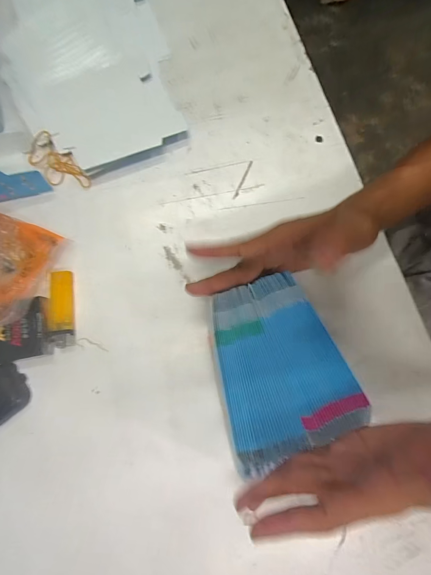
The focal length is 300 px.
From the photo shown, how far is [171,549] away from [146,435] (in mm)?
105

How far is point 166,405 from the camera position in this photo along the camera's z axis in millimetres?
308

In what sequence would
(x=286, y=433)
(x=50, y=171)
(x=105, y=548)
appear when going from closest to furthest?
(x=286, y=433) → (x=105, y=548) → (x=50, y=171)

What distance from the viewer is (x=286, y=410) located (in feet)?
0.83

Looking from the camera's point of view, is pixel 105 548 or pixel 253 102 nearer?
pixel 105 548

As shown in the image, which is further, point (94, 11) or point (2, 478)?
point (94, 11)

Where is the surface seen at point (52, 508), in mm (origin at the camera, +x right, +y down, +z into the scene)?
(-160, 217, 297)

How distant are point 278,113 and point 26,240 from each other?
0.33m

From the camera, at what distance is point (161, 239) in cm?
34.5

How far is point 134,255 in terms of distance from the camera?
1.121 ft

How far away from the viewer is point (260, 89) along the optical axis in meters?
0.37

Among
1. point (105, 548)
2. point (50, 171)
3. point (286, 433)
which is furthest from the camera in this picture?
point (50, 171)

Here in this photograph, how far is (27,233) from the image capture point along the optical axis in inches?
13.27

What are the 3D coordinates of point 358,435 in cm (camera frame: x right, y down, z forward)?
(11.5, 11.9, 24.4)

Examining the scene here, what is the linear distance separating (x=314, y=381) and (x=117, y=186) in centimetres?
29.7

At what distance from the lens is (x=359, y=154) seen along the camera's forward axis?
1.05m

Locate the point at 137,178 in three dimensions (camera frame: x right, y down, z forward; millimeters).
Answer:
(-92, -129, 358)

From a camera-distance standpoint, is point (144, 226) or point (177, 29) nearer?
point (144, 226)

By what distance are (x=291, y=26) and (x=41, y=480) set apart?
0.59 m

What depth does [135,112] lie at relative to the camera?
37.1 cm

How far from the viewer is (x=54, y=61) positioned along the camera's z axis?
37.0 centimetres

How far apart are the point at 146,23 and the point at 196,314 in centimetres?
37.4

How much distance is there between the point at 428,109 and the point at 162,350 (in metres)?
1.24
